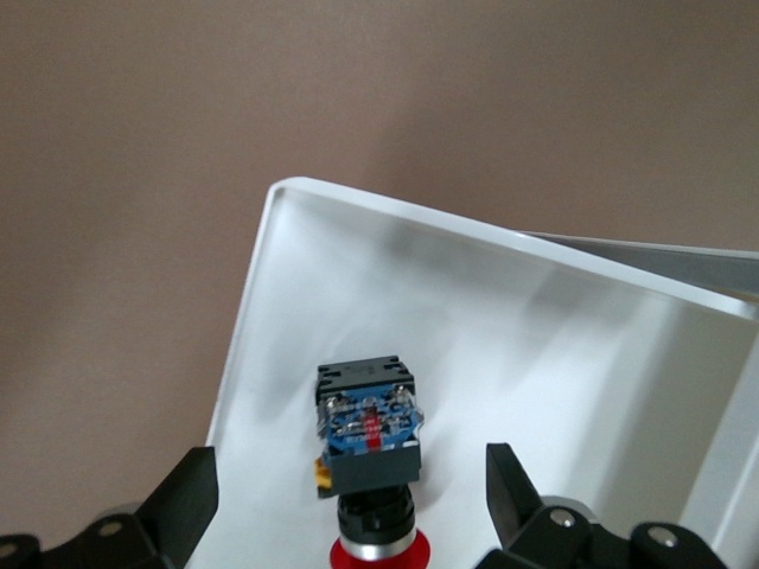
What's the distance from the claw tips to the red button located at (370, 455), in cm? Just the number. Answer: 1.5
